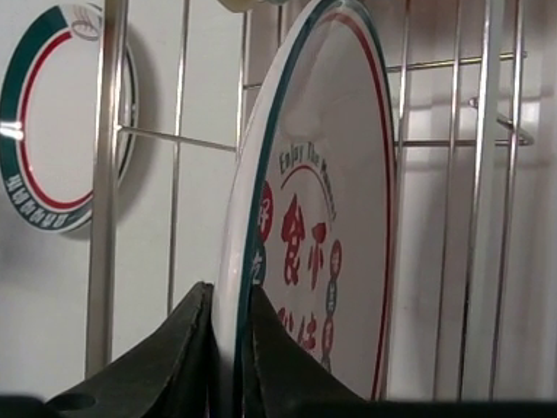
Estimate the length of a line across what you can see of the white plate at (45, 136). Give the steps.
Physical span ≈ 19.5 cm
Edges: (40, 229), (52, 7)
Span in pixels = √((52 − 40)² + (229 − 7)²) = 222 px
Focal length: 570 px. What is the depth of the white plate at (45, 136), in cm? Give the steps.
Distance = focal length × physical span / span in pixels = 570 × 19.5 / 222 = 50.1 cm
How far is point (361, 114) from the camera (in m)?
0.215
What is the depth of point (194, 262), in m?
0.427
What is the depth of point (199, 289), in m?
0.133
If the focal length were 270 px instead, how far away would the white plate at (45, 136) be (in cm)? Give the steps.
Distance = focal length × physical span / span in pixels = 270 × 19.5 / 222 = 23.7 cm
